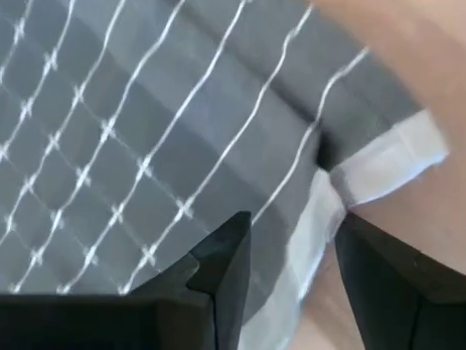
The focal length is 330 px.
Operator: sideways move needed to align with the fabric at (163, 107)?
Robot: About 2.5 inches left.
Operator: Determine the axial distance between the fingertips and the fabric.
Robot: About 2.6 inches.
